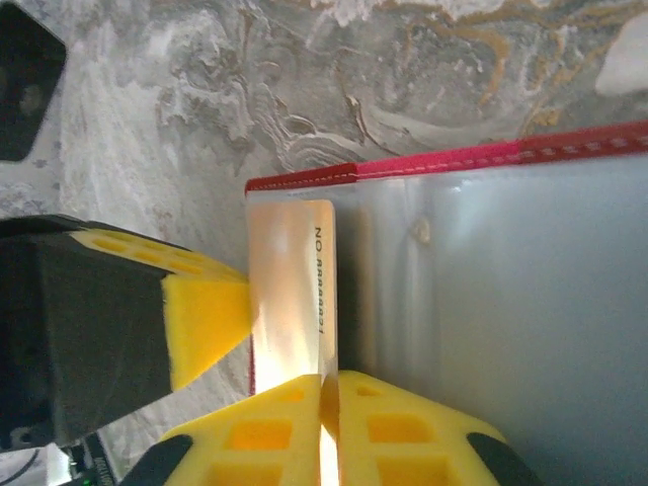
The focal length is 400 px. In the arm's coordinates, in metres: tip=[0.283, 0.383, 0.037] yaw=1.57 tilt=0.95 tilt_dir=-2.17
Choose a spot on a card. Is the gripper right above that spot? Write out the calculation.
Card: at (290, 293)
Where the gripper would land: (384, 376)
Error right in the picture ~ -0.019 m
Error up in the picture ~ 0.022 m
Picture right, in the arm's axes = (cos(yaw), sin(yaw)) = (cos(1.57), sin(1.57)) = (0.001, 1.000)
Picture up, in the arm's axes = (-sin(yaw), cos(yaw)) = (-1.000, 0.001)
Move = error right * picture right + error up * picture up = -0.019 * (0.001, 1.000) + 0.022 * (-1.000, 0.001) = (-0.022, -0.019) m
Goal = tip + move = (0.283, 0.383) + (-0.022, -0.019) = (0.261, 0.364) m
Distance to move = sqrt((-0.022)**2 + (-0.019)**2) = 0.029 m
Lined up (within 0.02 m)? 0.029 >= 0.02, so no
